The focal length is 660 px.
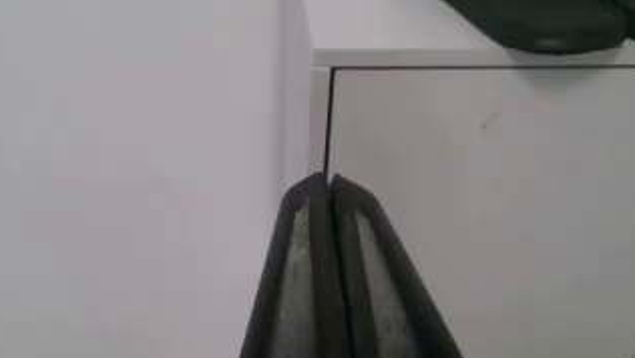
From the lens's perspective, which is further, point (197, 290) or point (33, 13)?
point (197, 290)

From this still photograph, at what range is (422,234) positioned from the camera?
338 millimetres

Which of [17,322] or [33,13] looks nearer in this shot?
[33,13]

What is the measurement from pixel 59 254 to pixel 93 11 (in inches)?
10.33

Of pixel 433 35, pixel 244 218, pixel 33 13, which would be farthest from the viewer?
pixel 244 218

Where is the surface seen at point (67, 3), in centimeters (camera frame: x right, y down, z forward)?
(-19.1, -13.4, 49.6)

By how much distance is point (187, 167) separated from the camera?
59.3cm

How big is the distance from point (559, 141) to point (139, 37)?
0.338m

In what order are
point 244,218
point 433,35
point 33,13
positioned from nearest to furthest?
point 433,35 → point 33,13 → point 244,218

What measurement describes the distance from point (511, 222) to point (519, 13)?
10.9 centimetres

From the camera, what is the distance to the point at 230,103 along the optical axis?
557mm

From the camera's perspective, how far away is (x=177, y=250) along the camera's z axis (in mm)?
651

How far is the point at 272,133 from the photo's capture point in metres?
0.577

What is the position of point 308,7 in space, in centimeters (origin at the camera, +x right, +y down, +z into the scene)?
(-0.5, -7.7, 30.3)

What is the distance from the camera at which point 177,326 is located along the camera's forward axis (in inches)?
28.43

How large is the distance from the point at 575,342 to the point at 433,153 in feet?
0.627

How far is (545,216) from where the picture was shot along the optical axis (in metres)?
0.342

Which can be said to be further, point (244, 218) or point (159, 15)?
point (244, 218)

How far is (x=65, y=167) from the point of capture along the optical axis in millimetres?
582

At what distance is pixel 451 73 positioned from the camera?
11.17 inches

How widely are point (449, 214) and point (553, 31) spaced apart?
3.99 inches

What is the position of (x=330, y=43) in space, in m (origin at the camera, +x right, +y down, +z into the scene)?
(0.004, -0.055, 0.273)

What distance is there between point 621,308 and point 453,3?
0.220m
